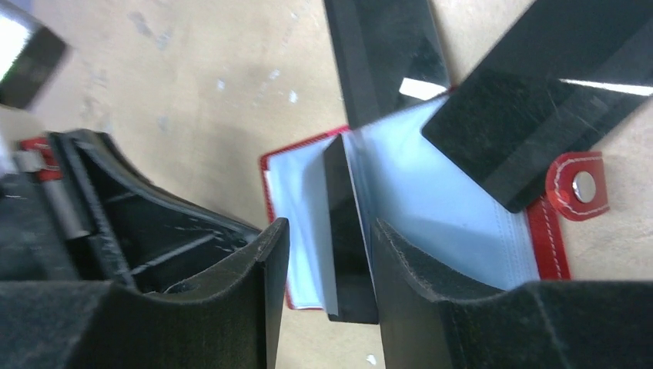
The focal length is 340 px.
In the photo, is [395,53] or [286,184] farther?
[286,184]

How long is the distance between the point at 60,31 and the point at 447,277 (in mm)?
518

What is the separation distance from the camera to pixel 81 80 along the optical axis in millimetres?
377

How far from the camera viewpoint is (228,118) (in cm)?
24.2

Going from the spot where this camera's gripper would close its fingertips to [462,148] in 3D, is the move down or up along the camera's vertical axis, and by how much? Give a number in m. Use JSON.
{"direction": "up", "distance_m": 0.033}

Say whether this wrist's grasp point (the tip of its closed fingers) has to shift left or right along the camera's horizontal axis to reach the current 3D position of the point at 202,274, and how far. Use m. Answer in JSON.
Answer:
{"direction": "left", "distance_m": 0.032}

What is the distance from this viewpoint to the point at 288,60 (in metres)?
0.206

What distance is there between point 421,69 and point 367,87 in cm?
3.0

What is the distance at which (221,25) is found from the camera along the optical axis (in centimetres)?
23.6

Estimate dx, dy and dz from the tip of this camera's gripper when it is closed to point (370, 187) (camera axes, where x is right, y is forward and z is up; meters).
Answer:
(0.021, 0.025, 0.017)

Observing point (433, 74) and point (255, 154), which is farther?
point (255, 154)

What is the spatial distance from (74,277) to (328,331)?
139 mm

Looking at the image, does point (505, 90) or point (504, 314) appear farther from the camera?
point (505, 90)

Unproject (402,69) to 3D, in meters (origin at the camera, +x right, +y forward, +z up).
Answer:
(0.034, 0.166, 0.060)

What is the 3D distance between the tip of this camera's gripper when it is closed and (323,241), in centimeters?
3.8

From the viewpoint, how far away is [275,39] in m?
0.210

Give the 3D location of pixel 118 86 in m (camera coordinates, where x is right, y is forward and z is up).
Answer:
(-0.213, 0.329, 0.103)

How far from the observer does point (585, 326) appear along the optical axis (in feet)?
0.103

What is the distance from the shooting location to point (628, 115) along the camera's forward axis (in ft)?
0.395

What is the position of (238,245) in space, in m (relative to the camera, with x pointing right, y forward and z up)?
(-0.059, 0.209, -0.035)

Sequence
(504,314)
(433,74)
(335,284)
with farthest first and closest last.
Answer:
1. (335,284)
2. (433,74)
3. (504,314)

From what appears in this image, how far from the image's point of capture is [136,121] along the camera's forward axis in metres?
0.315

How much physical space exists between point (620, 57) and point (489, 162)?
0.056 metres

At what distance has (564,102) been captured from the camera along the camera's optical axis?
126 millimetres

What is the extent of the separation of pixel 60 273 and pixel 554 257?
0.707ft

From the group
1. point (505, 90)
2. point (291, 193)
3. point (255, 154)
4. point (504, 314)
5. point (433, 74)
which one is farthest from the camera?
point (255, 154)

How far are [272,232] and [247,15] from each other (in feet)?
0.556
